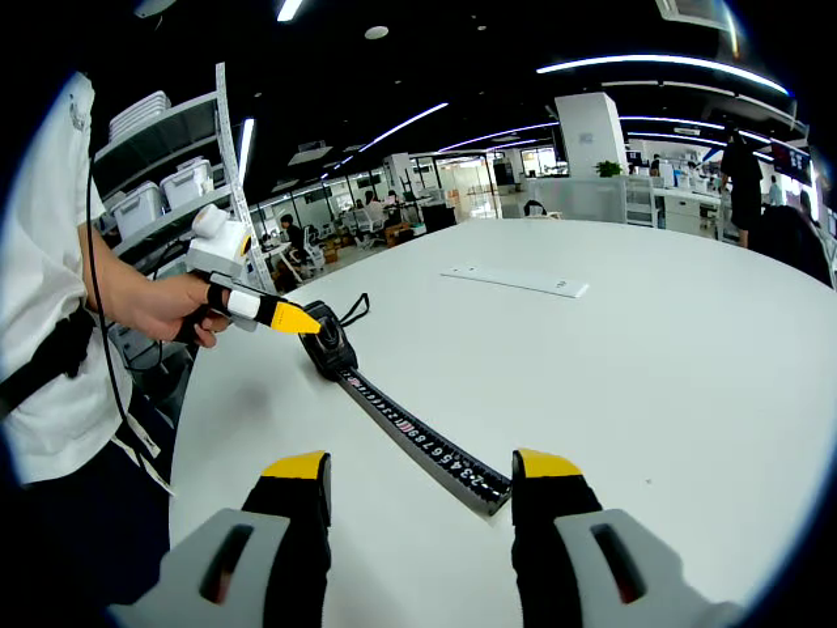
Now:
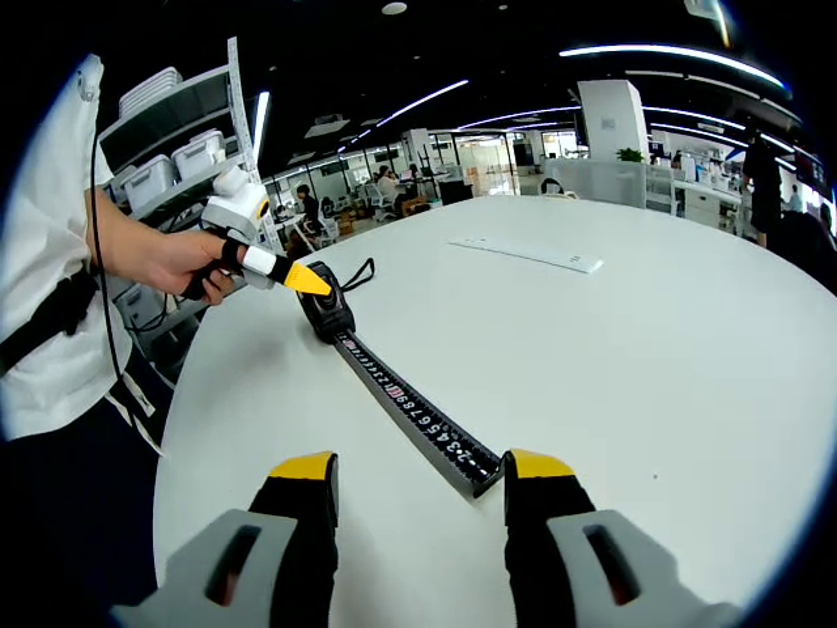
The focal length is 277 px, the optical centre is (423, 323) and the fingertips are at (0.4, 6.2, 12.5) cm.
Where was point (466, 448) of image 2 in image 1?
[478, 473]
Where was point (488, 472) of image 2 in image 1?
[500, 493]
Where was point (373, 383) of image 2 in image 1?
[383, 419]
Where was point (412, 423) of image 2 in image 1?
[426, 454]
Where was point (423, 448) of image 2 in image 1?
[437, 476]
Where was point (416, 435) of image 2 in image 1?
[430, 465]
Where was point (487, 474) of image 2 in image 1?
[499, 494]
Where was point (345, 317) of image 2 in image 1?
[348, 355]
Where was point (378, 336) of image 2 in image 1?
[381, 371]
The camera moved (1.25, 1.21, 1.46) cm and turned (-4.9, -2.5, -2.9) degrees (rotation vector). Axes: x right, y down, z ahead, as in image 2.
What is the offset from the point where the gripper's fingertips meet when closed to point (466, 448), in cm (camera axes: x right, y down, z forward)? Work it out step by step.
Match in image 1: (478, 473)
Lens distortion: too large to triangulate
Estimated depth ≈ 14.8 cm
Right of the camera ≈ 2.5 cm
Down from the camera ≈ 7.3 cm
From the fingertips = (right, down, depth) − fingertips = (2.5, 7.3, 14.8) − (0.4, 6.2, 12.5) = (2.1, 1.1, 2.3) cm
If I closed now, would that point be between the fingertips? no
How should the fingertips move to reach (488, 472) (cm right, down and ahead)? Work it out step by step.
Match in image 1: (500, 493)
Lens distortion: too large to triangulate
Estimated depth ≈ 13.1 cm
Right of the camera ≈ 3.5 cm
Down from the camera ≈ 8.1 cm
From the fingertips = (right, down, depth) − fingertips = (3.5, 8.1, 13.1) − (0.4, 6.2, 12.5) = (3.1, 1.9, 0.6) cm
If I closed now, would that point be between the fingertips? no
